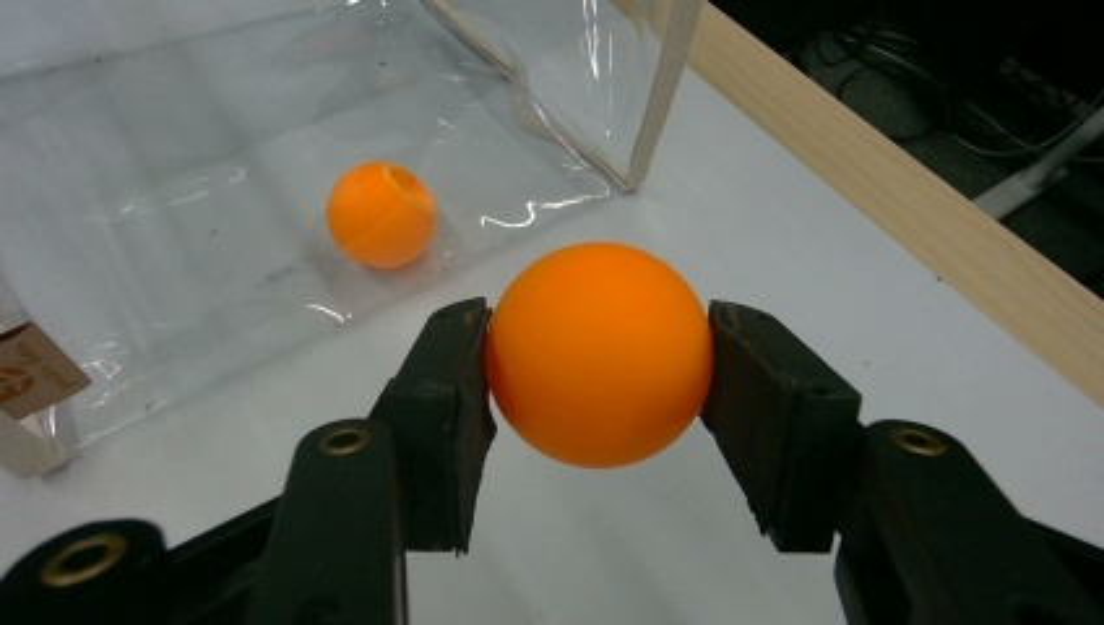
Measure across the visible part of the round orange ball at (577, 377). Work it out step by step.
True size ≈ 3.4 cm
Edges: (521, 436), (676, 274)
Size in pixels = √((676 − 521)² + (436 − 274)²) = 224 px
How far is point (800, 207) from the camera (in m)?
0.281
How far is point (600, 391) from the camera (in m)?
0.077
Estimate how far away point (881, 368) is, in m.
0.237
